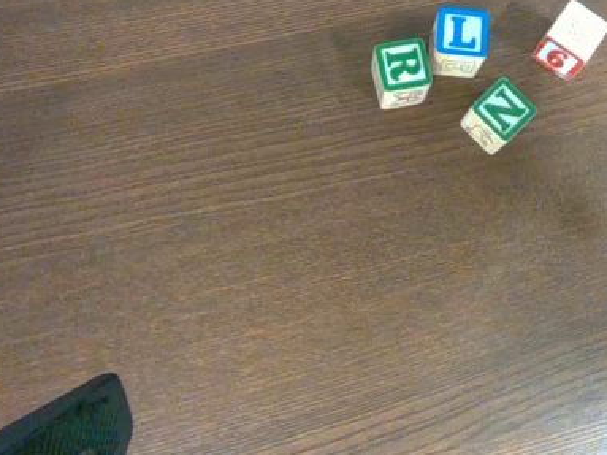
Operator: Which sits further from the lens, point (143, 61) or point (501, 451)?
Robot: point (143, 61)
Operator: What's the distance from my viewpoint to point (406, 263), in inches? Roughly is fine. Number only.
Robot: 12
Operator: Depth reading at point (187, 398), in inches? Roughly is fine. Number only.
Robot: 12
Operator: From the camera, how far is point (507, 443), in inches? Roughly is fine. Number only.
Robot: 12
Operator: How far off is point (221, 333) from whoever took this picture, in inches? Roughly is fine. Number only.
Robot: 13
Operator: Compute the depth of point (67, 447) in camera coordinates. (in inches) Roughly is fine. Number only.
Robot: 3
